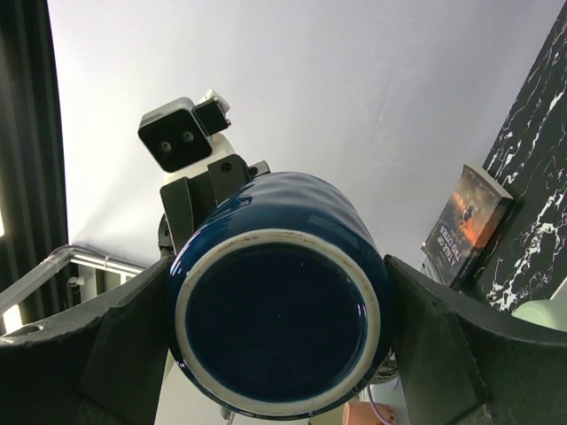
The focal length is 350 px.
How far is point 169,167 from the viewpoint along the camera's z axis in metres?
0.256

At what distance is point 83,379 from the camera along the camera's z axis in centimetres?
7.2

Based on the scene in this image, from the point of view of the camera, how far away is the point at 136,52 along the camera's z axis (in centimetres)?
70.1

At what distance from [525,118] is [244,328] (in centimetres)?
64.1

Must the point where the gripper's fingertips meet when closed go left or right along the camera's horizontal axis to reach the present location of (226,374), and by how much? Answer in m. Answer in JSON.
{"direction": "left", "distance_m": 0.019}

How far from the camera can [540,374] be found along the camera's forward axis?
5.4 cm

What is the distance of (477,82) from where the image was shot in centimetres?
63.3

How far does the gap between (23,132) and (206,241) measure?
214.5 cm

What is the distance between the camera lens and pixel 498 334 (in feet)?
0.212

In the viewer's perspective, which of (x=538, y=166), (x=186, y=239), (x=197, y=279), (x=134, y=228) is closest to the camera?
(x=197, y=279)

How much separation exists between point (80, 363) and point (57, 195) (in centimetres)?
224.5

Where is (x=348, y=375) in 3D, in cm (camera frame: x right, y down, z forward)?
(2.1, 5.4, 11.8)

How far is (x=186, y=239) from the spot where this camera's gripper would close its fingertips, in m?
0.088

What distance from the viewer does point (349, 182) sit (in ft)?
2.497

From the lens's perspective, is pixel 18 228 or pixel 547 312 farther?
pixel 18 228

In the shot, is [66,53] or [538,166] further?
[66,53]

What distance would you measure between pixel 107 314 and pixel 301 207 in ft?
0.209

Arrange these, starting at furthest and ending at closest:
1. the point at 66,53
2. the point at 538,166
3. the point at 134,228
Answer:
the point at 134,228, the point at 66,53, the point at 538,166

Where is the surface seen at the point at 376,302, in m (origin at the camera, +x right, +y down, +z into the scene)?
(0.028, 0.027, 0.109)

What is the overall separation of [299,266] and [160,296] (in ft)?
0.155

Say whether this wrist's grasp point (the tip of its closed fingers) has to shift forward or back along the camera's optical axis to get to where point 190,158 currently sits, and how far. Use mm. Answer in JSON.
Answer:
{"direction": "forward", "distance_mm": 108}

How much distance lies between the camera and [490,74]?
62.4 cm

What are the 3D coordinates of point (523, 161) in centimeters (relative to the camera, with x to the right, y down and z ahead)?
(37.6, -8.7, 54.7)

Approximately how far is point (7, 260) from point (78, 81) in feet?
5.505

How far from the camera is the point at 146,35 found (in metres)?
0.683

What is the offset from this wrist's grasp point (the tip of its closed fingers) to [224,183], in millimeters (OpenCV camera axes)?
(-38, -40, 73)
